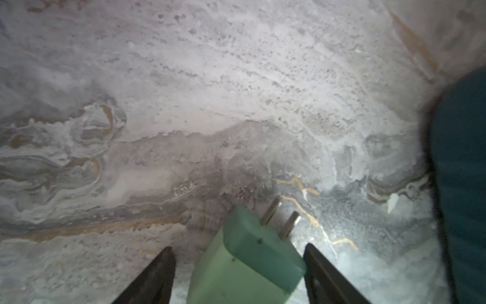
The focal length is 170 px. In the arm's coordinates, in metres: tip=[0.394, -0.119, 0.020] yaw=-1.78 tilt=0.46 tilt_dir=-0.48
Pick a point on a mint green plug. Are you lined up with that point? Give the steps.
Mint green plug: pixel (244, 261)
Going straight down, the gripper lands at: (239, 251)
Gap right in the image: about 0.000 m
Gap up in the image: about 0.008 m (measured parallel to the ground, though from here the point appears below the landing spot)
Image right, in the arm's axes = (cos(yaw), sin(yaw)) = (cos(-1.78), sin(-1.78)) = (-0.208, -0.978)
Image up, in the arm's axes = (-sin(yaw), cos(yaw)) = (0.978, -0.208)
Move = gap right * image right + gap up * image up = 0.000 * (-0.208, -0.978) + 0.008 * (0.978, -0.208) = (0.008, -0.002) m
New position = tip + move = (0.394, -0.119) + (0.008, -0.002) = (0.402, -0.121) m
Length of the move = sqrt(0.008^2 + (-0.002)^2) = 0.008 m
Lined up (within 0.02 m)? 0.008 < 0.02, so yes
